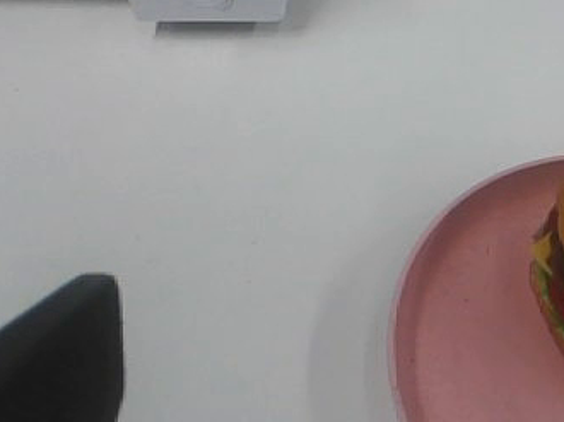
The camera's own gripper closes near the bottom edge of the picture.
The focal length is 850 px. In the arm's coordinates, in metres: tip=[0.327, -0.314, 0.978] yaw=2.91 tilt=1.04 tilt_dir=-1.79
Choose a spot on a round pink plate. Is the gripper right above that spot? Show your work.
Round pink plate: pixel (470, 381)
Spot straight below the gripper: below the image
Error right in the image ≈ 0.025 m
Error up in the image ≈ 0.093 m
Image right, in the arm's axes = (cos(yaw), sin(yaw)) = (cos(2.91), sin(2.91)) = (-0.973, 0.230)
Image up, in the arm's axes = (-sin(yaw), cos(yaw)) = (-0.230, -0.973)
Move = error right · image right + error up · image up = 0.025 · (-0.973, 0.230) + 0.093 · (-0.230, -0.973) = (-0.046, -0.085) m
Target = tip + move = (0.327, -0.314) + (-0.046, -0.085) = (0.281, -0.399) m
Distance to move = √((-0.046)² + (-0.085)²) = 0.097 m
Lined up (within 0.02 m)? 0.097 ≥ 0.02, so no
